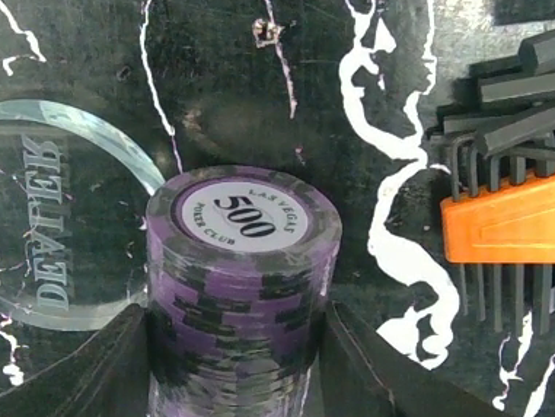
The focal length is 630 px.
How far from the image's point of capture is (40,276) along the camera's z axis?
0.162 m

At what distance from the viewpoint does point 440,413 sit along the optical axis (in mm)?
81

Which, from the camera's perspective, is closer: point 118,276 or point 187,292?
point 187,292

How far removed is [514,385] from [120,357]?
0.124m

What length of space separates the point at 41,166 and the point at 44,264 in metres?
0.030

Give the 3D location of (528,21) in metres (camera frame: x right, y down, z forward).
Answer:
(0.048, -0.036, 0.125)

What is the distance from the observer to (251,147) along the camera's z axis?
144 millimetres

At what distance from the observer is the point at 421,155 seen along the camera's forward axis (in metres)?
0.143

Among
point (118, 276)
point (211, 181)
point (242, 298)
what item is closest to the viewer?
point (242, 298)

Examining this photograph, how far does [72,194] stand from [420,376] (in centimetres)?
9.1

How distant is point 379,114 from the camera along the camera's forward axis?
0.451 ft

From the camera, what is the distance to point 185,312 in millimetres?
122

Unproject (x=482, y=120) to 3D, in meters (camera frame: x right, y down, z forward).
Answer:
(0.041, -0.017, 0.129)

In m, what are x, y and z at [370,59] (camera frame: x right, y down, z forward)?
(0.019, -0.030, 0.131)

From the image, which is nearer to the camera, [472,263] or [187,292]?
[187,292]

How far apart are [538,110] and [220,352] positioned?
77mm

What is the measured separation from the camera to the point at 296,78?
5.28 inches

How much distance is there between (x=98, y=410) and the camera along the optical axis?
0.085 meters

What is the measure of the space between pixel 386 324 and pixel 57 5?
0.112 meters

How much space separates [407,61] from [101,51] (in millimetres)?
64

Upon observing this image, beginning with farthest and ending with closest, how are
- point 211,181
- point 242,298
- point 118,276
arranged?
1. point 118,276
2. point 211,181
3. point 242,298

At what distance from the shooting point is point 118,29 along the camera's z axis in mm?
130

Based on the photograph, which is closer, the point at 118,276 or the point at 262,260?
the point at 262,260
